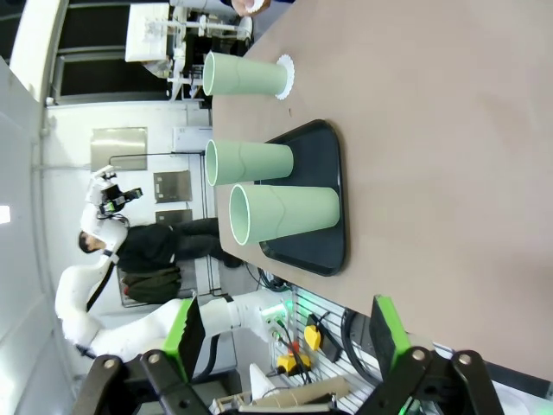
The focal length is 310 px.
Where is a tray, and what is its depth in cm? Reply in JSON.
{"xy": [317, 251], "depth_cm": 55.6}
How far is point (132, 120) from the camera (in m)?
3.771
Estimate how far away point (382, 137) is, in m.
0.392
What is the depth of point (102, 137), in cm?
359.6
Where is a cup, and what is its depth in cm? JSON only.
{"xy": [265, 212], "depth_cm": 41.5}
